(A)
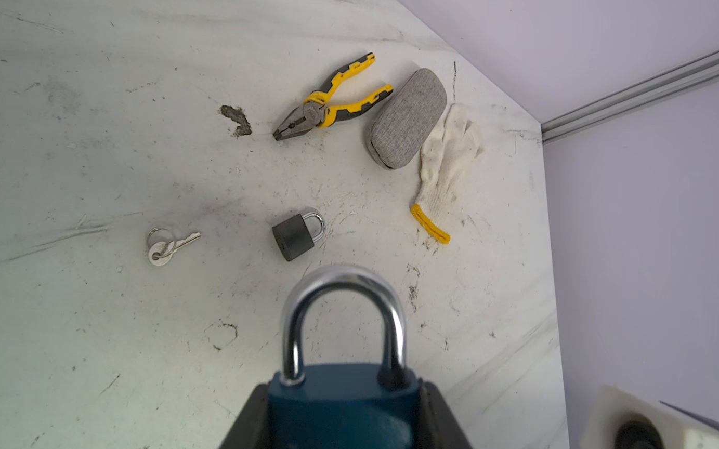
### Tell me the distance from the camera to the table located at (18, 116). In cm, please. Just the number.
21.2

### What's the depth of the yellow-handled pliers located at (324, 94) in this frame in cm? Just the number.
35.2

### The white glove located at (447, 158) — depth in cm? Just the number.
47.1

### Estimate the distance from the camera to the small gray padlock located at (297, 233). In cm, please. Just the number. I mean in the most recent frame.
31.1

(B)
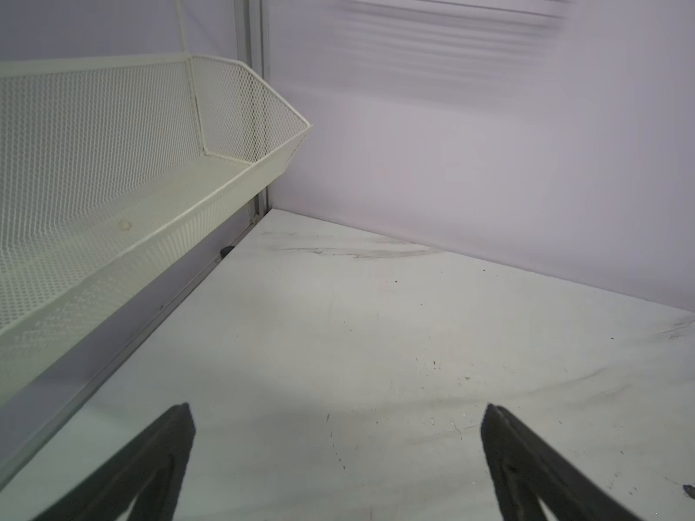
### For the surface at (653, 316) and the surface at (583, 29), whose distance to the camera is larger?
surface at (653, 316)

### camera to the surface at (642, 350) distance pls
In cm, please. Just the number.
37.6

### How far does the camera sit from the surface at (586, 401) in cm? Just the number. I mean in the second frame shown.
31.2

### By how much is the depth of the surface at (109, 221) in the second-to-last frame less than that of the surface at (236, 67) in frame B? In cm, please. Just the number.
5.4

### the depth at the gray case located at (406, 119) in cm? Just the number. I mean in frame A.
39.5

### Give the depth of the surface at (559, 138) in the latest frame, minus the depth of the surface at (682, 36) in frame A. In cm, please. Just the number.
-13.3

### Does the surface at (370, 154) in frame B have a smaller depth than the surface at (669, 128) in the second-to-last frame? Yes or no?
yes

